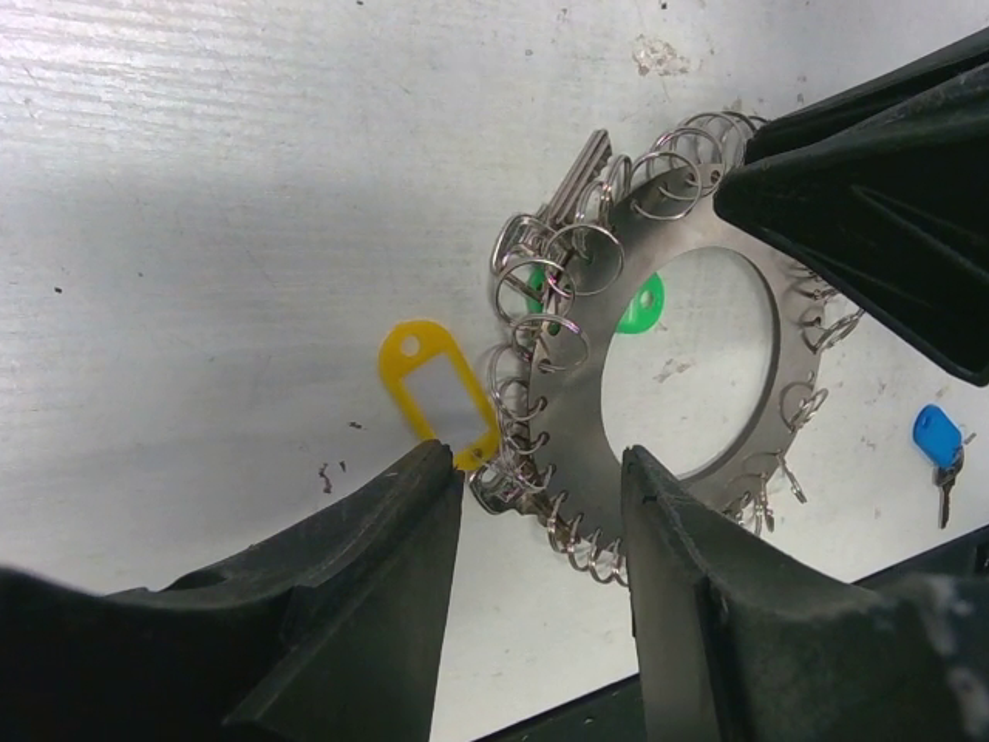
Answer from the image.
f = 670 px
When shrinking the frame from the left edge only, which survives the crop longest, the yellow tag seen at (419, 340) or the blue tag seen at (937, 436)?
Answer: The blue tag
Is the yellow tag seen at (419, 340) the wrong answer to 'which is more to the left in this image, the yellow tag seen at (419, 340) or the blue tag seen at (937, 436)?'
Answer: No
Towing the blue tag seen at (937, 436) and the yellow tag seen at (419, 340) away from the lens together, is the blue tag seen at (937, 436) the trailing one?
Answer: No
